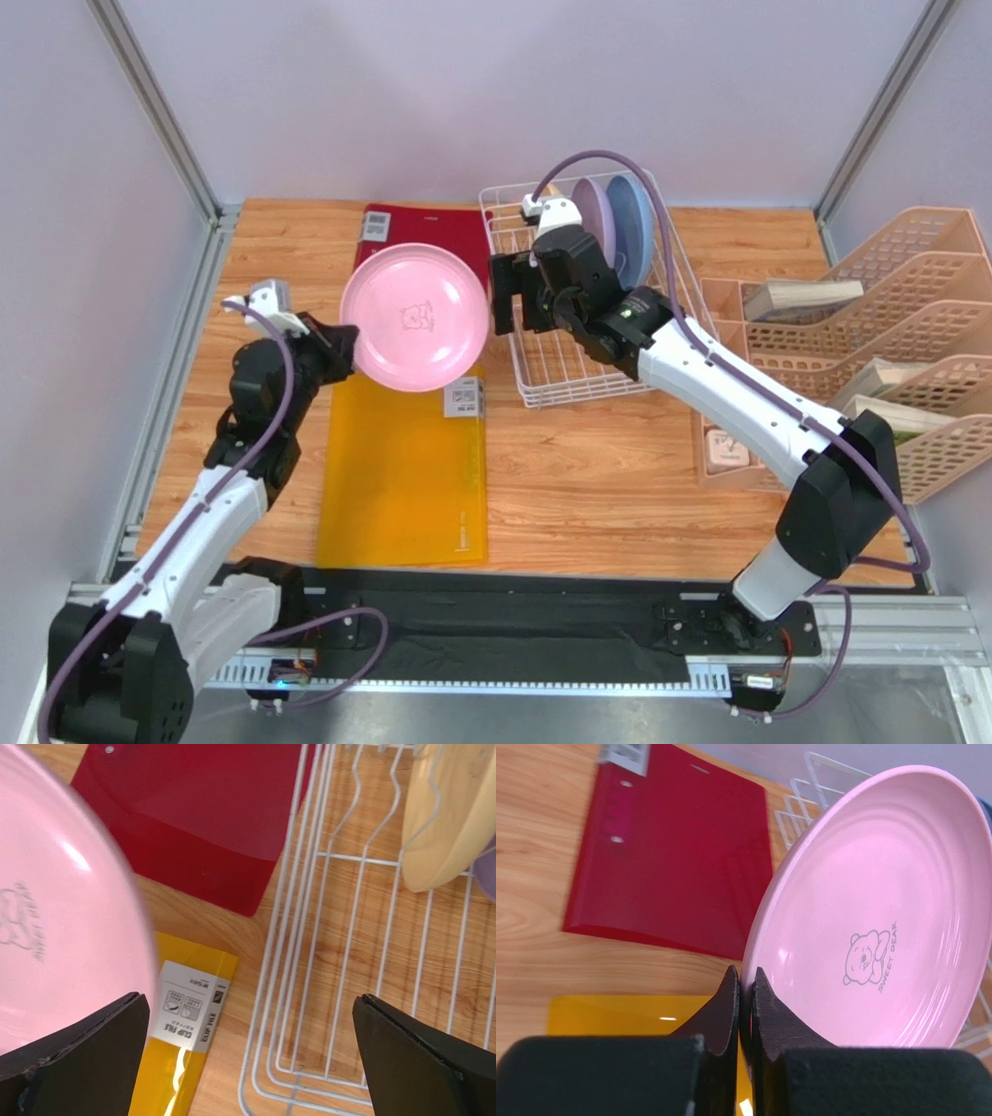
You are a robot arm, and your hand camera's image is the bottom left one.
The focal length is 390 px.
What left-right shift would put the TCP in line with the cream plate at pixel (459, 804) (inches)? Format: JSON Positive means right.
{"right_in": 4.6}
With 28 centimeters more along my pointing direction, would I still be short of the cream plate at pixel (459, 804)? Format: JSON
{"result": false}
